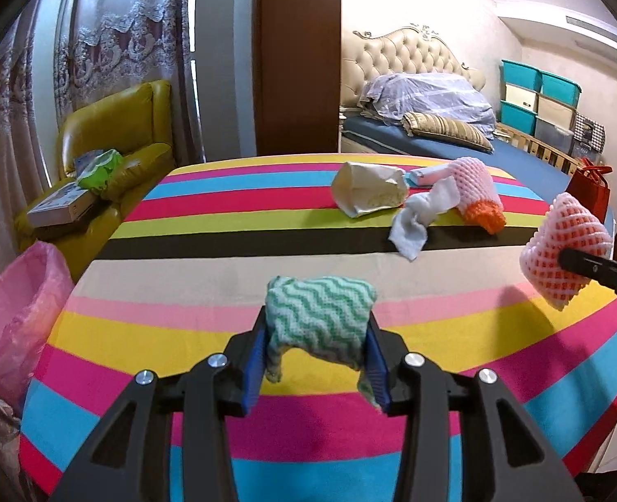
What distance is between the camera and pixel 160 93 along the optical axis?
1.092 meters

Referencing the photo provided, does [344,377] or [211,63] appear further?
[211,63]

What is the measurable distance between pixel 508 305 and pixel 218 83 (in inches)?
63.52

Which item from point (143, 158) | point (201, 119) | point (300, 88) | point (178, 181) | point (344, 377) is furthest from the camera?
point (201, 119)

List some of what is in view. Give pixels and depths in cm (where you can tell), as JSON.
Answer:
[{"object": "crumpled cream paper bag", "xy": [368, 188], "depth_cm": 27.8}, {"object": "red bag", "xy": [591, 188]}, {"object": "green-and-white zigzag cloth", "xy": [318, 313], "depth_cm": 9.8}, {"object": "pink trash bag", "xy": [19, 305]}, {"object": "small pink packet", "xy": [429, 174], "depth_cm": 34.9}, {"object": "yellow armchair", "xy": [124, 145], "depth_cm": 105.5}]

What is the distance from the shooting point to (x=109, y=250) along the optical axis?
0.253m

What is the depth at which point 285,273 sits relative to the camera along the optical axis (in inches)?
8.56

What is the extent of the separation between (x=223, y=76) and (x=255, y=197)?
4.368 ft

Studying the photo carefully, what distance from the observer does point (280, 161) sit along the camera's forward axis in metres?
0.453

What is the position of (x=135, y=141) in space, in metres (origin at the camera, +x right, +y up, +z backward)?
(-0.980, 0.610, -1.078)

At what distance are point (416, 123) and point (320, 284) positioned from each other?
1461 mm

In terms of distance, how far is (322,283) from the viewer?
4.16 inches

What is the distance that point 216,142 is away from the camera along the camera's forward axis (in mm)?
1423

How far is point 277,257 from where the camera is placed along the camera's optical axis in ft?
0.770

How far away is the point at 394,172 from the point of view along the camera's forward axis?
0.278m

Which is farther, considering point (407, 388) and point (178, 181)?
point (178, 181)

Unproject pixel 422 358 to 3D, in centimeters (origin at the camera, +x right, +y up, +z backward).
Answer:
(3.7, -3.6, -7.2)

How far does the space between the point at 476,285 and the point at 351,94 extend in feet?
6.492
